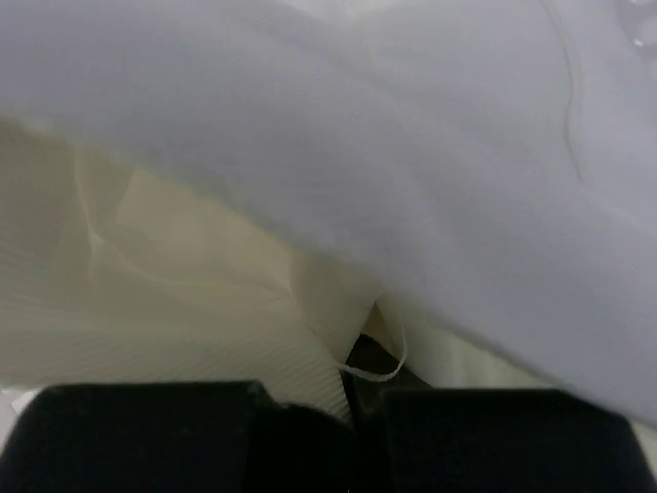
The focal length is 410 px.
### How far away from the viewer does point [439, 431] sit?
3.1 cm.

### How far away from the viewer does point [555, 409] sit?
3.2 cm.

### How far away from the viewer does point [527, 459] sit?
3.0 cm.

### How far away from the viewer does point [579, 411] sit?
3.2 cm.

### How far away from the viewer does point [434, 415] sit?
3.2 cm.

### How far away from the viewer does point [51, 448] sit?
3.1 cm.

